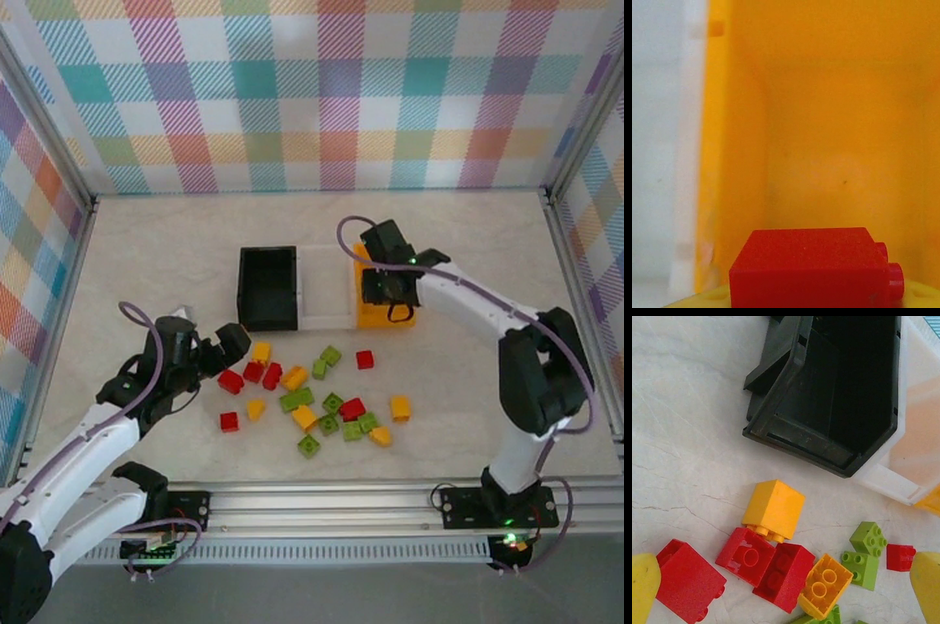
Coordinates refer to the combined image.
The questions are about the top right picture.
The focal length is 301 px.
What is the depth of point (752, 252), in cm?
7.5
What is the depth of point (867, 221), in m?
0.18
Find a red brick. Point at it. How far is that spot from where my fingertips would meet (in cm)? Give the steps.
Where the fingertips would meet: pixel (818, 296), depth ~ 9.3 cm
Red brick: pixel (808, 293), depth ~ 6.6 cm
Ahead = object depth - fingertip depth = 6.6 - 9.3 = -2.7 cm
Right of the fingertips ~ -0.3 cm
Down from the fingertips ~ -1.1 cm
Total distance = sqrt(ahead**2 + right**2 + down**2) = sqrt((-2.7)**2 + (-0.3)**2 + (-1.1)**2) = 2.9 cm
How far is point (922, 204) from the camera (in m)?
0.18
